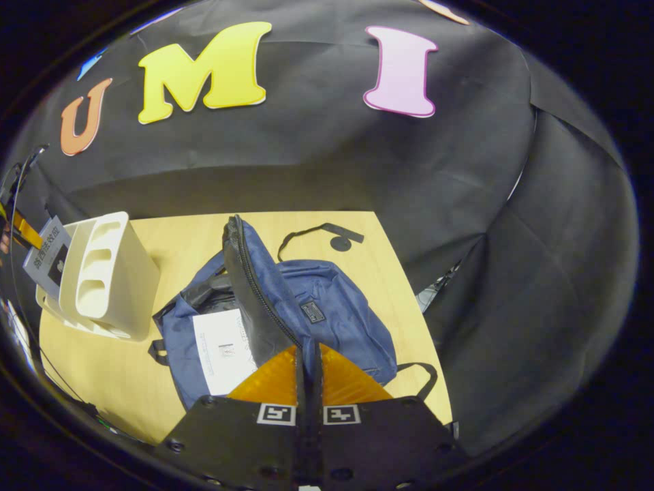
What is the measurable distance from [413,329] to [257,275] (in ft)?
1.298

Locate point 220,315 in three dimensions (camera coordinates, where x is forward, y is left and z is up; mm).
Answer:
(341, 184, -135)

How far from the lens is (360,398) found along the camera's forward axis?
73 millimetres

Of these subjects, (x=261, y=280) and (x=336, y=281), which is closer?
(x=261, y=280)

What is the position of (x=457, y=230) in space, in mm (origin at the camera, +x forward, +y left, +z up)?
(652, -430, 65)

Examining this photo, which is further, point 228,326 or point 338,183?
point 338,183

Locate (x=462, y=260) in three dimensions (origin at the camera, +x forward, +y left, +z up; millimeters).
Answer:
(789, -547, -54)

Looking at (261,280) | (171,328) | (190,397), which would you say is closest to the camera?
(261,280)

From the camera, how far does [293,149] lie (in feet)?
1.568

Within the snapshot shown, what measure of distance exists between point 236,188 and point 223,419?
59.2 centimetres

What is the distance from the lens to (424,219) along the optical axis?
651 mm

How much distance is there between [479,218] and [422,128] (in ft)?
1.241

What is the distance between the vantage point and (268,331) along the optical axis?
14.3cm

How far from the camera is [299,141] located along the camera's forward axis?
1.519ft

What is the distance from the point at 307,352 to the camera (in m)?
0.120

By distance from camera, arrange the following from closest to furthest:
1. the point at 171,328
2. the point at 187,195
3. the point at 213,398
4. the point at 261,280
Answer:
the point at 213,398
the point at 261,280
the point at 171,328
the point at 187,195

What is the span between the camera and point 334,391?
0.079m

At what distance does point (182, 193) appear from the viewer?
0.533 metres

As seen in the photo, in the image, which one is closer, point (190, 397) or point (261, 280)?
point (261, 280)

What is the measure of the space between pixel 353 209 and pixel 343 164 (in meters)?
0.183

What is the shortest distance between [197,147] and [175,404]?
25.03 inches

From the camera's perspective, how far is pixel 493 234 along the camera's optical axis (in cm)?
61.1

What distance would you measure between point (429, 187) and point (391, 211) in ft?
0.479
